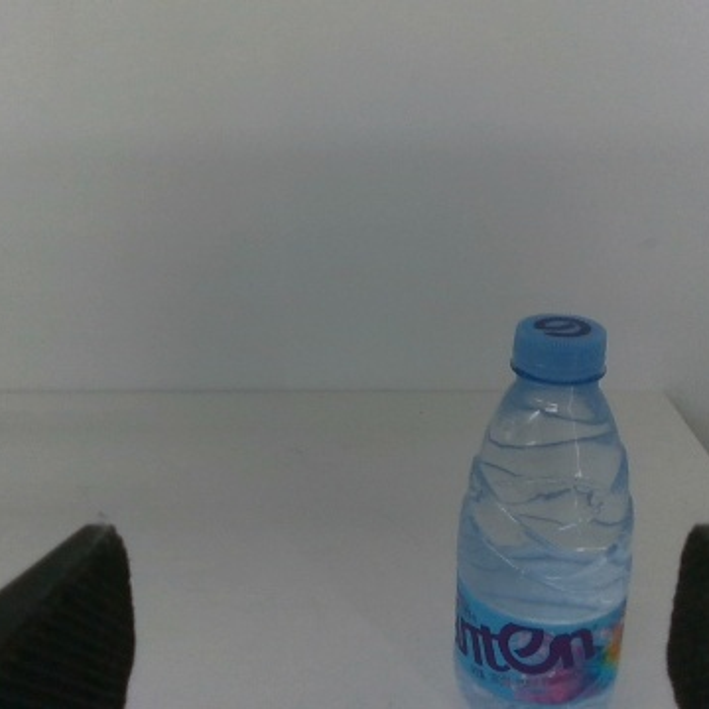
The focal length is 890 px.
whats the distance to the bottle from the gripper fingers
Give it in cm. Reply in plain English.

It measures 19.7 cm.

